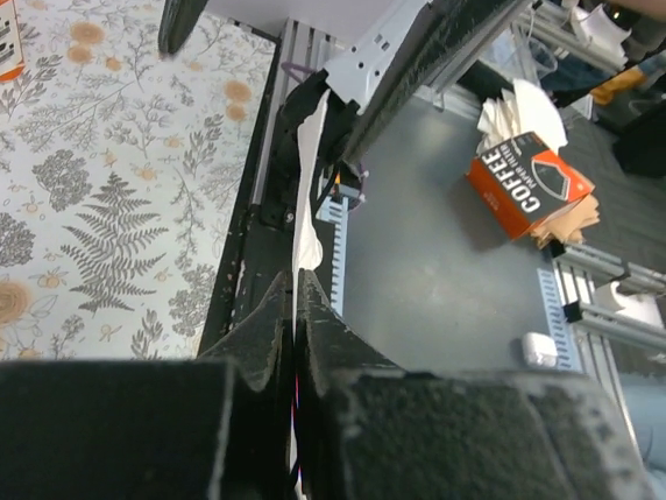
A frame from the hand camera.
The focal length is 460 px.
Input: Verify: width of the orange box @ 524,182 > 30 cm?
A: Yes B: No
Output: B
